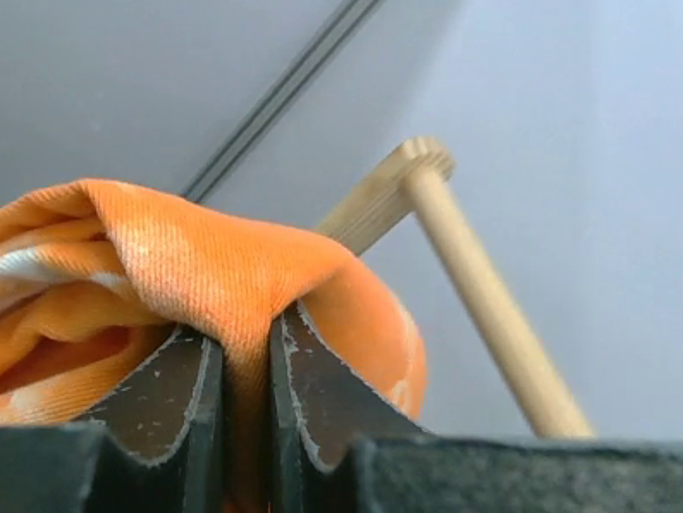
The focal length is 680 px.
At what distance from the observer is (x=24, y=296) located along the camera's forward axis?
0.126m

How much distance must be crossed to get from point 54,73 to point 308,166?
0.357m

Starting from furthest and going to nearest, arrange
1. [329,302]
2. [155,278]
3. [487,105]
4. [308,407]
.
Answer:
[487,105]
[329,302]
[155,278]
[308,407]

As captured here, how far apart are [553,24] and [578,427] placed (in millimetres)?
511

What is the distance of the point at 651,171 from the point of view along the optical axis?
66.7 centimetres

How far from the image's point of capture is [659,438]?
64.9 centimetres

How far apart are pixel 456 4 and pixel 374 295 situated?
2.419 feet

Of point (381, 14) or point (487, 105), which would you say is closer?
point (487, 105)

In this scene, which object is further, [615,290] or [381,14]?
[381,14]

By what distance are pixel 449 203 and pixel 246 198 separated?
604mm

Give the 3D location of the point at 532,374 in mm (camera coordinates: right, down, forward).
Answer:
(102, 63, 383)

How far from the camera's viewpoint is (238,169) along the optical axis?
3.361ft

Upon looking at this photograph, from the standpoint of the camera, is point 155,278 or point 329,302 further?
point 329,302

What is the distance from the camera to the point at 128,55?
0.795 metres

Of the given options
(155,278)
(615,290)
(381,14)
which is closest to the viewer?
(155,278)

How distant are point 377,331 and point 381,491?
12.6 cm

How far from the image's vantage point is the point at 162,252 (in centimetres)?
11.3

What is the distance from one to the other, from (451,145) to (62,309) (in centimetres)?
71.3

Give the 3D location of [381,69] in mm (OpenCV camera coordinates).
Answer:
(51, -244, 875)

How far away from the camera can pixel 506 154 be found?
75.8 cm

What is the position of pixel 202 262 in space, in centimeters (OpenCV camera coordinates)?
(-2.4, 0.1, 11.4)

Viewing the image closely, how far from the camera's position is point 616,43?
2.278ft

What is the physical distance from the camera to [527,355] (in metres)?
0.389
